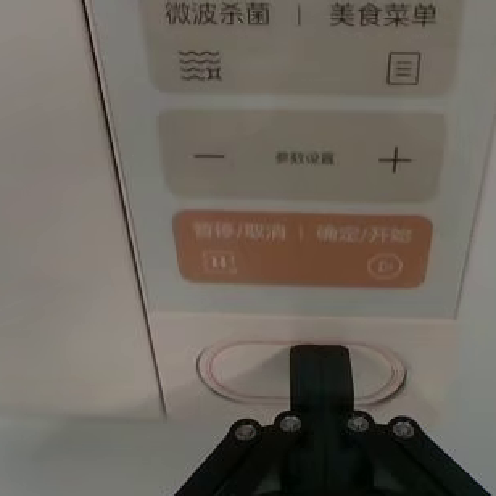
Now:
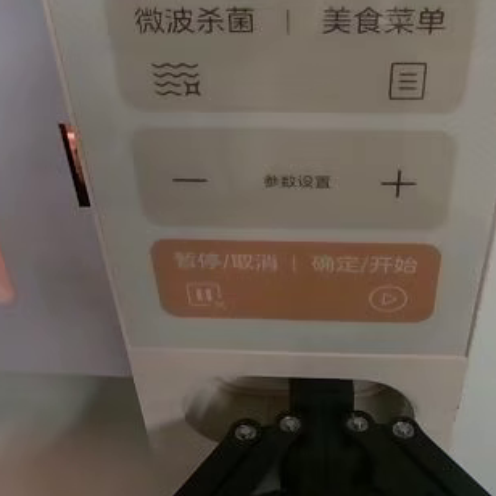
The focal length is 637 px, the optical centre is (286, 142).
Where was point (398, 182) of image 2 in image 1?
[395, 159]
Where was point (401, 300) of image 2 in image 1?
[396, 267]
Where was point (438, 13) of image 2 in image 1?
[431, 9]
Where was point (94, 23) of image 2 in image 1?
[128, 15]
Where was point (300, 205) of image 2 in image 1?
[307, 179]
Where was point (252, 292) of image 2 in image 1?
[262, 259]
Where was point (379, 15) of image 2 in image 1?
[379, 10]
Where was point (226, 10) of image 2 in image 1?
[245, 4]
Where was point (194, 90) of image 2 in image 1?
[215, 75]
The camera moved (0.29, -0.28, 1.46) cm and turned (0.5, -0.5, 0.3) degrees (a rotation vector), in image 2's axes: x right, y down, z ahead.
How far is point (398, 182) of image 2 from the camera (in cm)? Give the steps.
Match in image 1: (395, 159)
Lens distortion: small
Corrected for the turn = (395, 159) rotated by (-0.5, 0.5, -0.3) degrees = (401, 164)
Disparity in y = 164 - 182 = -18 px
Pixels from centre = 164 - 142 = 22 px
Depth = (focal length * move down - pixels from centre * move ahead) / disparity = (637 * (-0.28) - 22 * 1.46) / (-18) = (-178.36 - 32.12) / (-18) = -210.48 / (-18) = 11.7 cm
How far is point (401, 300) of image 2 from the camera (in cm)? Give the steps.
Match in image 1: (396, 267)
Lens distortion: small
Corrected for the turn = (396, 267) rotated by (-0.5, 0.5, -0.3) degrees = (403, 272)
Disparity in y = 272 - 300 = -28 px
Pixels from centre = 272 - 142 = 130 px
Depth = (focal length * move down - pixels from centre * move ahead) / disparity = (637 * (-0.28) - 130 * 1.46) / (-28) = (-178.36 - 189.8) / (-28) = -368.16 / (-28) = 13.1 cm
